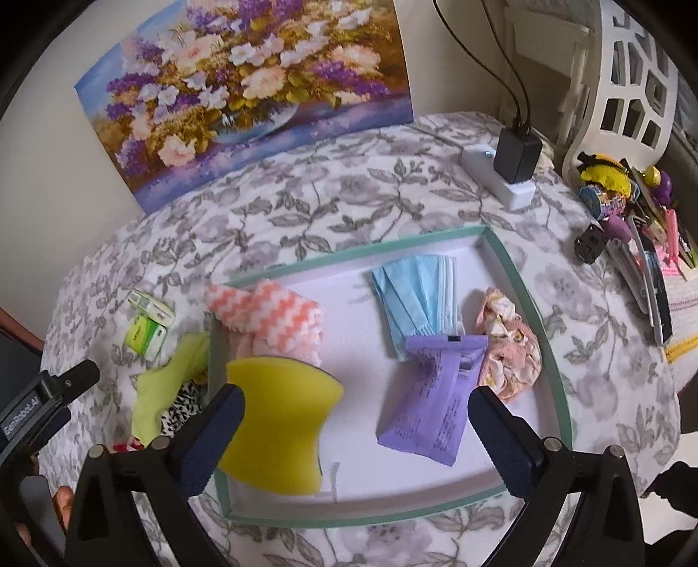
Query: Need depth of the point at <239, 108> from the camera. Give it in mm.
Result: It's 338 millimeters away.
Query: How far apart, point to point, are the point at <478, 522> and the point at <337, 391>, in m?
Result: Approximately 0.168 meters.
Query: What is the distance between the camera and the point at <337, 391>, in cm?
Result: It's about 16.3 centimeters away.
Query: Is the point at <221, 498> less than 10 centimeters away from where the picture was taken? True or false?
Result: false
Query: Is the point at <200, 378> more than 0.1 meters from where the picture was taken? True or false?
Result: true
